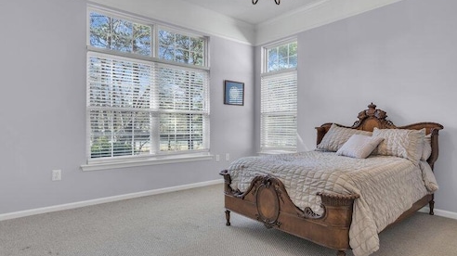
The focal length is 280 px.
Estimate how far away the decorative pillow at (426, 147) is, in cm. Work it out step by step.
Endpoints: (428, 134), (425, 161)
Actual size ≈ 29.2 cm
Size in pixels = √((428 − 425)² + (161 − 134)²) = 27 px
Depth = focal length × actual size ÷ size in pixels = 280 × 29.2 ÷ 27 = 302.8 cm
